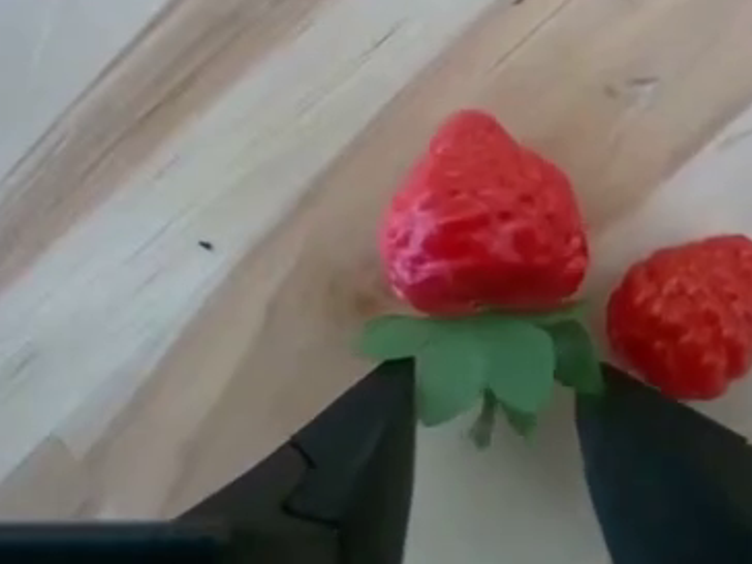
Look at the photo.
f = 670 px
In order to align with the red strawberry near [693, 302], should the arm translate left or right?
Right, judging by the image.
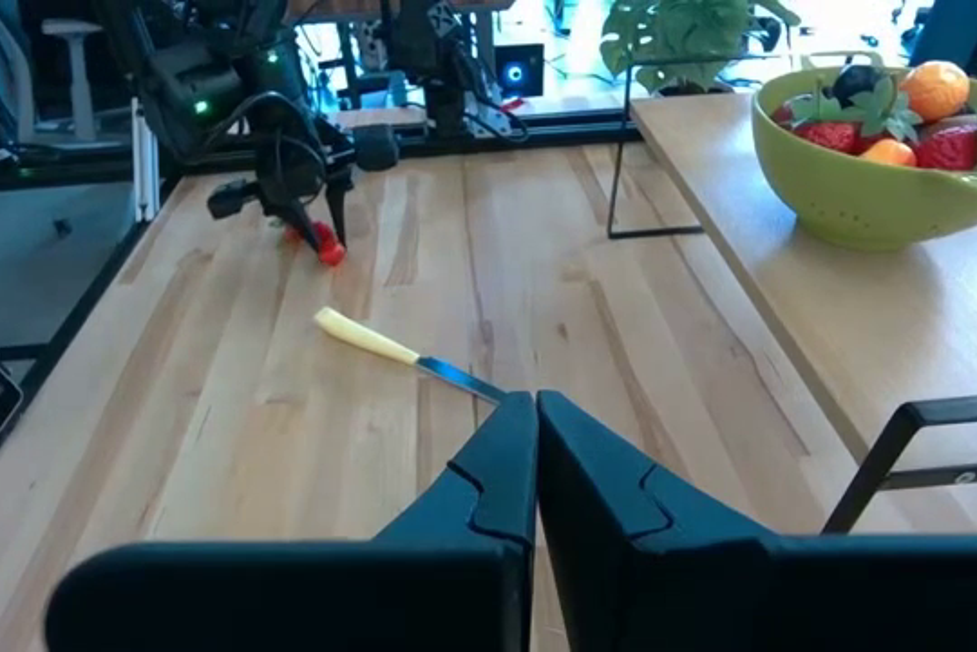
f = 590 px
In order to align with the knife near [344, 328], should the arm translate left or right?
Left, judging by the image.
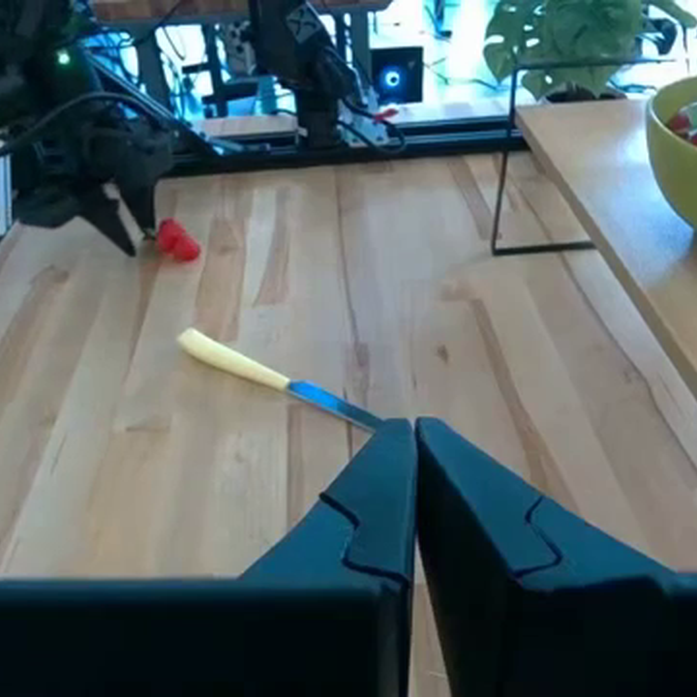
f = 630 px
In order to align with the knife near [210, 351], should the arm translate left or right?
Left, judging by the image.
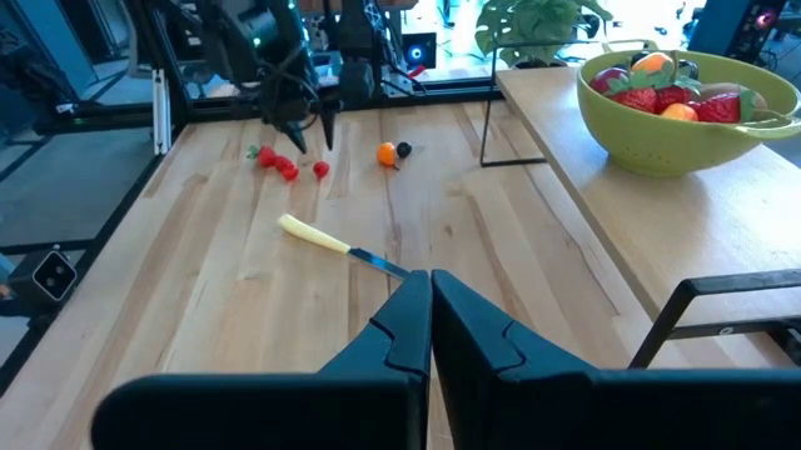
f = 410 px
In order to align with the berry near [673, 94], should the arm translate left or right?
Right, judging by the image.
